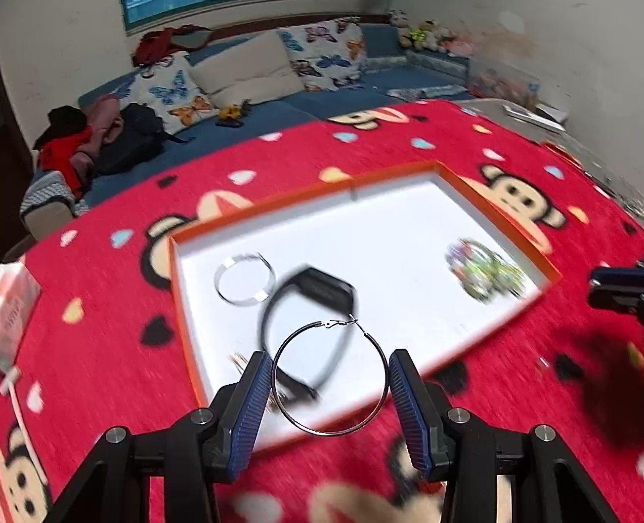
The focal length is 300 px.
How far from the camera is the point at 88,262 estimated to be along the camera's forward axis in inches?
10.74

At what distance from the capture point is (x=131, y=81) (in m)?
1.128

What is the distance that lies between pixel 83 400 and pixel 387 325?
0.257 meters

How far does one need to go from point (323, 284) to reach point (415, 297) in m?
0.075

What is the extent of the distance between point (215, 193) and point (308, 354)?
22.5cm

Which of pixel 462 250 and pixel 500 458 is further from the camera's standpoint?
pixel 462 250

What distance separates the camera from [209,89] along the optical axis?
4.545 ft

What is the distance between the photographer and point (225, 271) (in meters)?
0.250

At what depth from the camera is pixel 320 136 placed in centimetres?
41.9

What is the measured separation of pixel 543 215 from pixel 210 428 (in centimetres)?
40.0

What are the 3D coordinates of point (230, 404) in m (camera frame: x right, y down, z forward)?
(-0.028, 0.043, 0.082)

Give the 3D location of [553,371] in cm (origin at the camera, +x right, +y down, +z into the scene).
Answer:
(18.5, 8.6, 18.0)

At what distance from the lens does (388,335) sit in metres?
0.211

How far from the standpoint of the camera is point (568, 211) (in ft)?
1.007

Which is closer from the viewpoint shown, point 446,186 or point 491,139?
point 446,186

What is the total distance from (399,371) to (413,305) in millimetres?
130

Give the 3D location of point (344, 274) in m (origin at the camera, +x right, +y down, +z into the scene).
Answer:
(0.019, 0.011, 0.248)

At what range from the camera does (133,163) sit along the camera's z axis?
1.057 meters

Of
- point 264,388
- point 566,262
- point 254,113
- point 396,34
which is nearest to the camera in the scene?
point 264,388

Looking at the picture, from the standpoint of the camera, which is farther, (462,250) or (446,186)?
(446,186)

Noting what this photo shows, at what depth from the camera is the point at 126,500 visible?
4.2 centimetres

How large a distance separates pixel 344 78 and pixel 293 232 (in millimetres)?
1790

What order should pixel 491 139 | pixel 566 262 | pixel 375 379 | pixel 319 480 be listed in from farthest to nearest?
pixel 491 139, pixel 566 262, pixel 375 379, pixel 319 480
